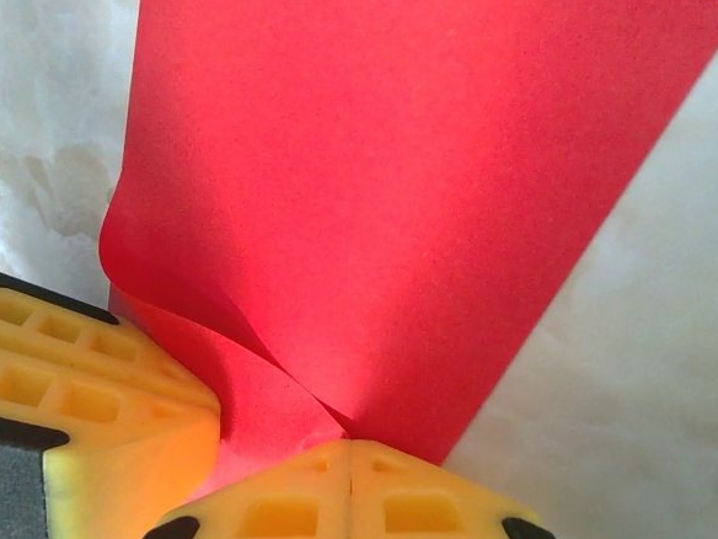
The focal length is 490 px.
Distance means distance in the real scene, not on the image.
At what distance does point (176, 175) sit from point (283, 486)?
0.220 ft

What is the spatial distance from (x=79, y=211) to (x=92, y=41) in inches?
1.68

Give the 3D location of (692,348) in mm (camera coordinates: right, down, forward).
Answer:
(43, 10, 62)

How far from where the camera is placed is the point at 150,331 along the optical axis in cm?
11.8

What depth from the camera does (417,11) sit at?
0.226 ft

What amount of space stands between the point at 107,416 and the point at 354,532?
0.058 meters

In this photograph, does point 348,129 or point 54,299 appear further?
point 54,299

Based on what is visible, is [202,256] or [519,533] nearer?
[519,533]

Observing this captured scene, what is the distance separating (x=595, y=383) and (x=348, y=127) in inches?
2.13

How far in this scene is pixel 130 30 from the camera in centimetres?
9.9

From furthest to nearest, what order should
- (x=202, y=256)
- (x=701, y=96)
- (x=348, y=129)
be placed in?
(x=202, y=256) > (x=348, y=129) > (x=701, y=96)

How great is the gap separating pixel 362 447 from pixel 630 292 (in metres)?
0.050

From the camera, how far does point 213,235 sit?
0.331 ft

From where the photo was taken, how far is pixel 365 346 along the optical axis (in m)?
0.088

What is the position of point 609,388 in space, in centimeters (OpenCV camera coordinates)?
(3.5, 1.7, 6.8)

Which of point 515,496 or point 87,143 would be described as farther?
point 87,143

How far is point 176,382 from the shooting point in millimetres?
106

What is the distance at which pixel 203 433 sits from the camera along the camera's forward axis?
0.339ft

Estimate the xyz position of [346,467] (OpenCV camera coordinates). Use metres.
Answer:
(-0.002, 0.032, 0.077)

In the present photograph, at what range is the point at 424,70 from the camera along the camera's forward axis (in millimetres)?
71

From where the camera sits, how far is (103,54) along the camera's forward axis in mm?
105

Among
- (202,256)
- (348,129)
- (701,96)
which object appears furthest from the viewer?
(202,256)

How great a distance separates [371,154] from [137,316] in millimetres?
78
